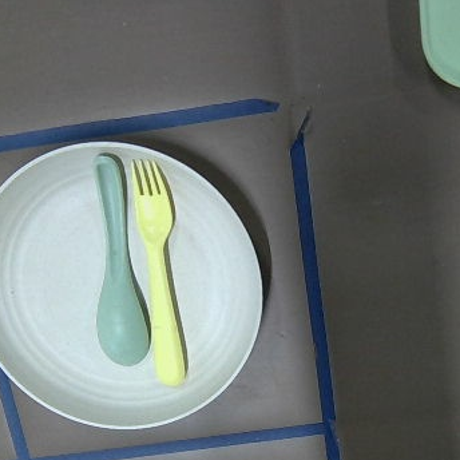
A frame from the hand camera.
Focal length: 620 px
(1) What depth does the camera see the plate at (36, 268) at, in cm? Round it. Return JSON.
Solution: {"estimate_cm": 44}
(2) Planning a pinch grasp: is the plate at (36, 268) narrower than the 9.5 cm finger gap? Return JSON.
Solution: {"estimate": false}
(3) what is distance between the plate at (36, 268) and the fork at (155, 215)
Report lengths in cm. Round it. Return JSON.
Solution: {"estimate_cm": 10}
